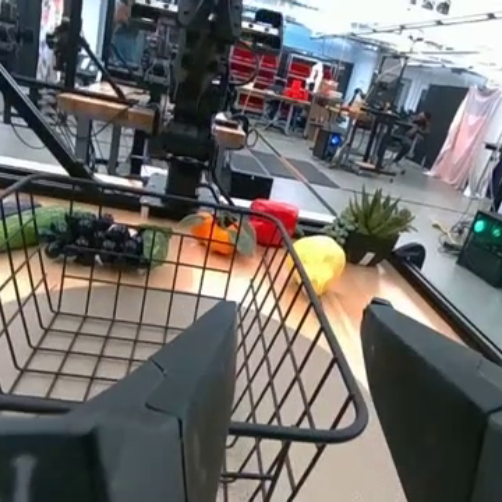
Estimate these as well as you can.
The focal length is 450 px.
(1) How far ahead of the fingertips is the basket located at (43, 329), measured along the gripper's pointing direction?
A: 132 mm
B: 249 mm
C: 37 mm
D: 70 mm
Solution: B
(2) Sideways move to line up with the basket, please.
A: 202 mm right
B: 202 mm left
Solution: B
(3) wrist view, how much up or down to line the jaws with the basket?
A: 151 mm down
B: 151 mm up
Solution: A
